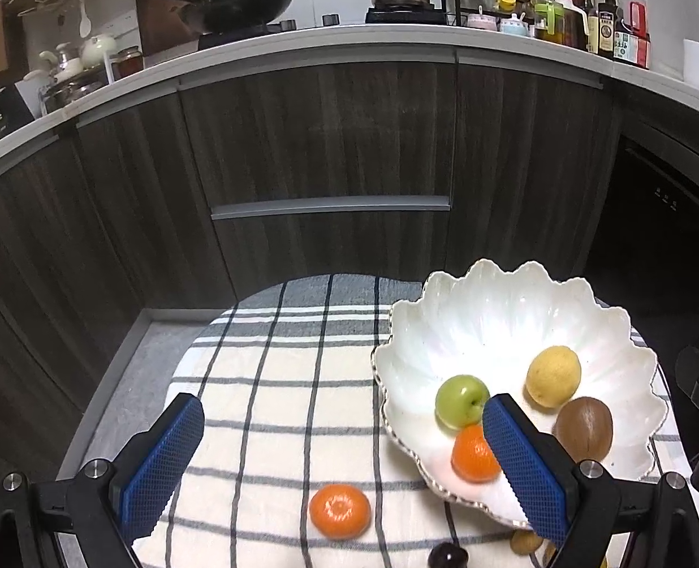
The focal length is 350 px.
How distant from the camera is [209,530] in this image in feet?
0.732

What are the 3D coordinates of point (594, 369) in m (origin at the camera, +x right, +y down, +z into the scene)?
(0.267, 0.089, 0.302)

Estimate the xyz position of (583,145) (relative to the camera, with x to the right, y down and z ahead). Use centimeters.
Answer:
(55.4, -33.3, 63.7)

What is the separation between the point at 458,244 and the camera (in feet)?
2.772

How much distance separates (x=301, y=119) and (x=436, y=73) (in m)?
0.299

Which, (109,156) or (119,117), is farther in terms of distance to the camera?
(109,156)

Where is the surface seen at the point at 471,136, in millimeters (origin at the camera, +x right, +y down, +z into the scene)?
(265, -320, 671)

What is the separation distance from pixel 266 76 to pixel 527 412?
727 mm

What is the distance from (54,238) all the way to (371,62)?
873 mm

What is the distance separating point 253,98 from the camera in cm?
64.5

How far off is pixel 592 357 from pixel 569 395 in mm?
87

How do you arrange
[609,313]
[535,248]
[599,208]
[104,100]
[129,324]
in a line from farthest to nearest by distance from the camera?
1. [129,324]
2. [535,248]
3. [599,208]
4. [104,100]
5. [609,313]

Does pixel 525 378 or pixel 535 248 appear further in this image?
pixel 535 248

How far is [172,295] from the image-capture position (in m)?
1.025

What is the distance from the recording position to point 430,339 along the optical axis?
1.146ft

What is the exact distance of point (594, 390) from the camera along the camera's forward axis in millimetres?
289

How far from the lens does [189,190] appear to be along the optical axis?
788 mm

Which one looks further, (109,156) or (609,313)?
(109,156)

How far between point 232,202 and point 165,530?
2.426 ft

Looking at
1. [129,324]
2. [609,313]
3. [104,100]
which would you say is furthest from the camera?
[129,324]

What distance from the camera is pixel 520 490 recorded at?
7.4cm

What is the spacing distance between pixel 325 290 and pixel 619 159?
0.729 metres

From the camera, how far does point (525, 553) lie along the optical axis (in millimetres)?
186
